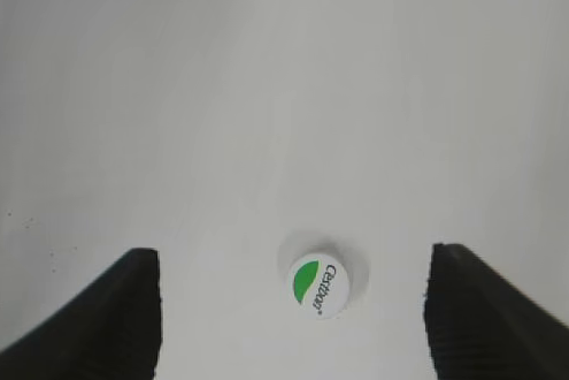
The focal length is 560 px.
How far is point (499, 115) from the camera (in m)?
0.269
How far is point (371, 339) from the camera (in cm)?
26.6
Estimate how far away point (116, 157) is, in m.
0.286
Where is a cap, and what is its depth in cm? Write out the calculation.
Pixel: (317, 286)
Endpoints: (300, 257), (341, 310)
Size in pixels = sqrt((341 - 300)**2 + (310 - 257)**2) = 67 px
Real size ~ 3.0 cm
Depth = focal length * real size / size in pixels = 560 * 3.0 / 67 = 25.1 cm
